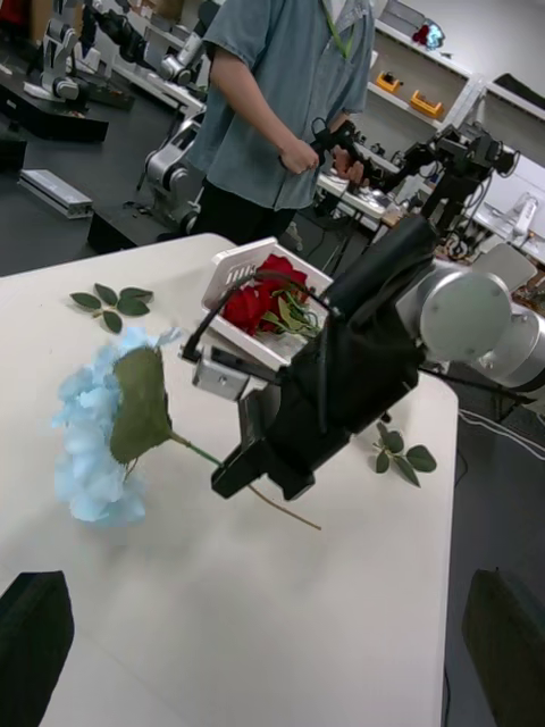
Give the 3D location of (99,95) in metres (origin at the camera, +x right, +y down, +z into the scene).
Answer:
(-1.761, -2.770, 4.548)

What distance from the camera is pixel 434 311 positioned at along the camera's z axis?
30.9 cm

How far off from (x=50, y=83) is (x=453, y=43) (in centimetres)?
362.9

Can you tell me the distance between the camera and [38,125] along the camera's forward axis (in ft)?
10.482

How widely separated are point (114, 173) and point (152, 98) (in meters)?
3.501

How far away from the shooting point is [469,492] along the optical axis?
2.100 metres

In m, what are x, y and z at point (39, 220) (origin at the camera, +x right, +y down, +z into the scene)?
(-1.208, -0.750, 2.313)

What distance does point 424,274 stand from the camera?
330mm

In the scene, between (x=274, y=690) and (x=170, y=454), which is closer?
(x=274, y=690)

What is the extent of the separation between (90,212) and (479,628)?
291.0 centimetres

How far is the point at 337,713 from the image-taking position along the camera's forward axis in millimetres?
378

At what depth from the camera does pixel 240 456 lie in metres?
0.372

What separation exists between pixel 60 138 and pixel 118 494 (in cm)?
383.2

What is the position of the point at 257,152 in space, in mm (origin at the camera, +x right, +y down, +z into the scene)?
(-38, -620, 1301)

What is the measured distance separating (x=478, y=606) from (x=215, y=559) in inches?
15.05

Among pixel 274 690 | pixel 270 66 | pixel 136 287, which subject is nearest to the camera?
pixel 274 690

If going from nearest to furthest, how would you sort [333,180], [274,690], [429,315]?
1. [429,315]
2. [274,690]
3. [333,180]

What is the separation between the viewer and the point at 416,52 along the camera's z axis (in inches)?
171.19

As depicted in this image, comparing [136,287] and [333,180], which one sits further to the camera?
[333,180]

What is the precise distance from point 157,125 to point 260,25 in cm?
470.0

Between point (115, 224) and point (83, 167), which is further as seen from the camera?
point (83, 167)

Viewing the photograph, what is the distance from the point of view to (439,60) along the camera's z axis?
4.235m

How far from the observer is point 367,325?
337 millimetres
